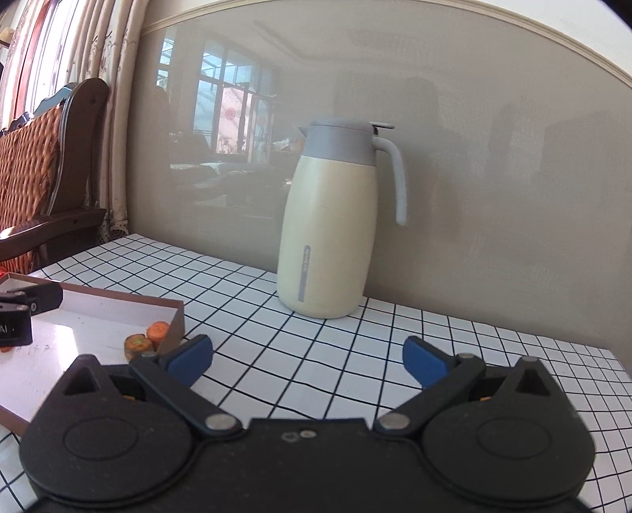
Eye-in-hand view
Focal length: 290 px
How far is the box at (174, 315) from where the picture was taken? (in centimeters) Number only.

29.2

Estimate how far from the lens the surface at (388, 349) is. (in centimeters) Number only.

36.4

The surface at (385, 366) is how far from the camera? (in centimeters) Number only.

33.2

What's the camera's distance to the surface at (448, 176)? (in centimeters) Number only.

41.6

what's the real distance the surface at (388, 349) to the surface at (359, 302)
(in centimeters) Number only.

9.8

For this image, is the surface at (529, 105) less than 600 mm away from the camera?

Yes.

